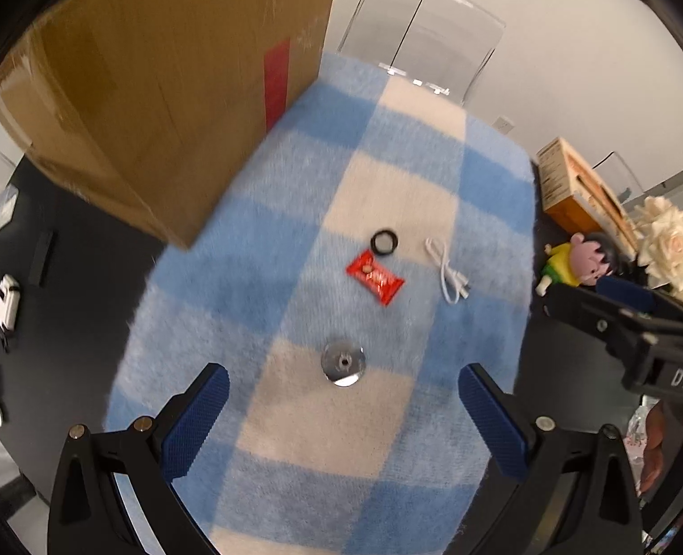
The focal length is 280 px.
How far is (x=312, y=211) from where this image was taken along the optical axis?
0.814 feet

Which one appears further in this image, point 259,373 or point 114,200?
point 259,373

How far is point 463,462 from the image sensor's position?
0.709 ft

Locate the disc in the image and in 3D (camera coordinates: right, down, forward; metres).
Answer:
(343, 361), at (0.002, 0.070, 0.221)

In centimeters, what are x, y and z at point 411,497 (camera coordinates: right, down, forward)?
(6.8, 21.3, 19.8)

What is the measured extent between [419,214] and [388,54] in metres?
1.010

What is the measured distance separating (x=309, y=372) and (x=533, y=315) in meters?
0.272

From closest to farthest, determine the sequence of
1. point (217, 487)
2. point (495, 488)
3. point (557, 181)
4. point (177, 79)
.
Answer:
point (177, 79) → point (217, 487) → point (495, 488) → point (557, 181)

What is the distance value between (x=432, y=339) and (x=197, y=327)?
0.683 feet

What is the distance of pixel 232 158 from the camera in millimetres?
215

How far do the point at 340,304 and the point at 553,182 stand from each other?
38.5 centimetres

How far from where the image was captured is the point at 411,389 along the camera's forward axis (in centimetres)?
22.7

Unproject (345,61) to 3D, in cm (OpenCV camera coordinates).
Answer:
(0.5, -32.4, 31.9)

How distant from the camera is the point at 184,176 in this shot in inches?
6.27

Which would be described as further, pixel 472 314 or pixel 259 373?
pixel 472 314

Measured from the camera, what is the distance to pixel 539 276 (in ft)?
0.972

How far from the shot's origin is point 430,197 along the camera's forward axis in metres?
0.281

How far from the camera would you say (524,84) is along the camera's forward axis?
0.708 meters
